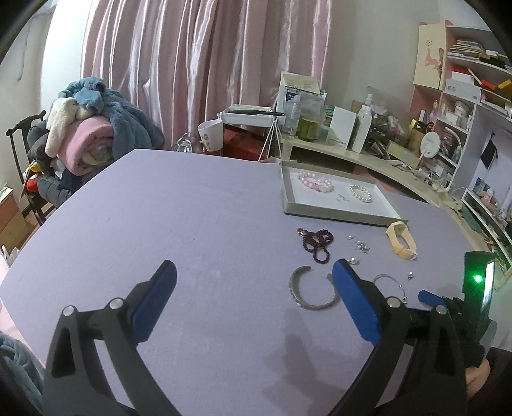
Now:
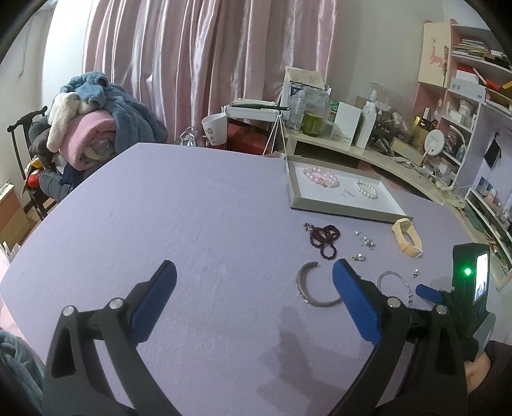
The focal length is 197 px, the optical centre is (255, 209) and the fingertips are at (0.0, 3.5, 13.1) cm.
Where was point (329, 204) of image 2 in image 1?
[322, 209]
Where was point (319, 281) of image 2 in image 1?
[312, 285]
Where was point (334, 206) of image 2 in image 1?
[328, 210]
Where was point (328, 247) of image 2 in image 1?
[321, 251]
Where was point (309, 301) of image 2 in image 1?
[302, 304]
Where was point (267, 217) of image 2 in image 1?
[262, 222]
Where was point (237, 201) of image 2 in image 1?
[232, 206]
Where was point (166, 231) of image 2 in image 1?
[163, 235]
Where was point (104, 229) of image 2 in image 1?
[103, 232]
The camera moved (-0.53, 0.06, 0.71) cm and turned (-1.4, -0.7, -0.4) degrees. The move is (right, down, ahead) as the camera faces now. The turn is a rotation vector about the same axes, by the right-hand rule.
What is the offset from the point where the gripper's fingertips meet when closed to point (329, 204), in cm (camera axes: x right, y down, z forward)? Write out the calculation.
Same point in image 1: (322, 209)
Lens distortion: small
Corrected for the turn = (322, 209) rotated by (1.4, 0.7, 0.4) degrees = (325, 205)
Parallax in x = 325 - 329 = -4 px, too small to triangulate
Depth: about 33.2 cm
Right of the camera: about 13.1 cm
Down from the camera: about -0.9 cm
Offset = (right, down, depth) - fingertips = (13.1, -0.9, 33.2) - (0.0, 3.5, 13.1) = (13.1, -4.4, 20.1) cm
Between the fingers? no
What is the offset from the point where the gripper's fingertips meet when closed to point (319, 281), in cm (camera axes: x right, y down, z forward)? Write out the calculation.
Same point in image 1: (312, 285)
Lens distortion: small
Corrected for the turn = (312, 285) rotated by (1.4, 0.7, 0.4) degrees = (314, 280)
Parallax in x = 314 - 319 = -5 px, too small to triangulate
Depth: about 23.2 cm
Right of the camera: about 8.3 cm
Down from the camera: about 9.3 cm
Offset = (right, down, depth) - fingertips = (8.3, 9.3, 23.2) - (0.0, 3.5, 13.1) = (8.3, 5.8, 10.1) cm
Between the fingers? no
